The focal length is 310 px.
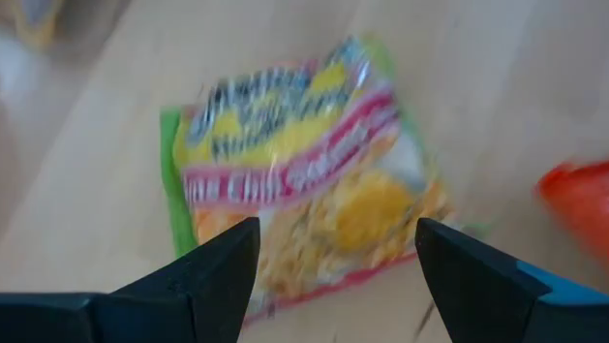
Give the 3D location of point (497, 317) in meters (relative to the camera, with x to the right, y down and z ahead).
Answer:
(0.041, 0.031, 0.066)

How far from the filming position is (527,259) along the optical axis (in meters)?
0.159

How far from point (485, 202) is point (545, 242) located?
0.115ft

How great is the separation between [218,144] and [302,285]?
3.01 inches

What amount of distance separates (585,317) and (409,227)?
0.094 metres

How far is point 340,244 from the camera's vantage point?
0.462ft

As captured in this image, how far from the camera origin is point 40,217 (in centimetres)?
18.8

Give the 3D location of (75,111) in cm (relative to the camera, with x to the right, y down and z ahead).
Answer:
(-14.5, -3.8, 19.8)

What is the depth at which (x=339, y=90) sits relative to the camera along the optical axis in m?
0.144

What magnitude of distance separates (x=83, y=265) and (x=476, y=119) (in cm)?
23.9

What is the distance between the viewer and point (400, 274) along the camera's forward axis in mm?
163

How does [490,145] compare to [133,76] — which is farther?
[133,76]

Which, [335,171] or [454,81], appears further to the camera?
[454,81]

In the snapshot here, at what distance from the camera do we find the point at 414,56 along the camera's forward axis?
18.3cm

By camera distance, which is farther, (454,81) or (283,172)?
(454,81)

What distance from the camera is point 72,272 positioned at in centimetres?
18.0

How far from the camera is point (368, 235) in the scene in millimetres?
140

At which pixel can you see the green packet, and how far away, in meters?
[306, 191], 0.141 meters
